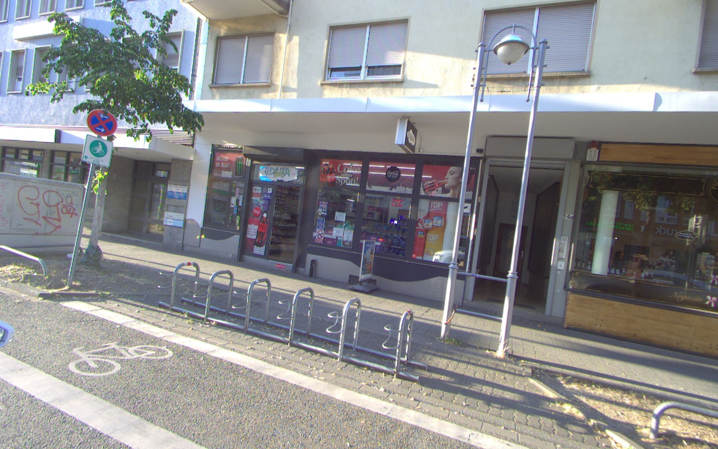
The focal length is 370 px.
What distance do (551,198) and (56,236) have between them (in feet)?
41.2

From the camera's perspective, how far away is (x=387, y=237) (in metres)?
10.6

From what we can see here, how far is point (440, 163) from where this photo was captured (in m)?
8.49

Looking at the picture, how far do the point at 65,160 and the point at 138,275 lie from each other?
446 inches

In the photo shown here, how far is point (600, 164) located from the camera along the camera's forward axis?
7236 millimetres

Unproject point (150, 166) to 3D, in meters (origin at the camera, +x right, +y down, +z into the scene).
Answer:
(-7.68, -2.40, 13.48)

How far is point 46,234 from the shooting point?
27.4 feet

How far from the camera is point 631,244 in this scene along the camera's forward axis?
15.4 metres

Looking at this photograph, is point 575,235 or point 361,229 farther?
point 361,229

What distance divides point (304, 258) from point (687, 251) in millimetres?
14893

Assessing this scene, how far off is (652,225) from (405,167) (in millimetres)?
12538

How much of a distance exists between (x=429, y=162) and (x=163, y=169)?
42.2 ft

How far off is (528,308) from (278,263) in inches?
252

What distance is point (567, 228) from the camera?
7.54 meters

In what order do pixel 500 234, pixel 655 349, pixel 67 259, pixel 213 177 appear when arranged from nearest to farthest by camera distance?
pixel 655 349 < pixel 67 259 < pixel 213 177 < pixel 500 234

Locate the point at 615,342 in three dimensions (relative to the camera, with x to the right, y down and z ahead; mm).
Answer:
(4739, 1939, 6870)

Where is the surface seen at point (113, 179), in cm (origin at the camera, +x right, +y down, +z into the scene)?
(-882, -190, 1319)

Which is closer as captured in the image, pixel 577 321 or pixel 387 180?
pixel 577 321

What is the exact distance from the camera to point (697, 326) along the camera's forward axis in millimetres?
6603

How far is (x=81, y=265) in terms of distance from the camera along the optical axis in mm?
7057

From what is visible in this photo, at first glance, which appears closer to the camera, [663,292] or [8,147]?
[663,292]

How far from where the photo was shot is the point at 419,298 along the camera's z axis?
864 cm

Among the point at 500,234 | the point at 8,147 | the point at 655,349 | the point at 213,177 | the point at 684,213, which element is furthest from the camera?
the point at 8,147
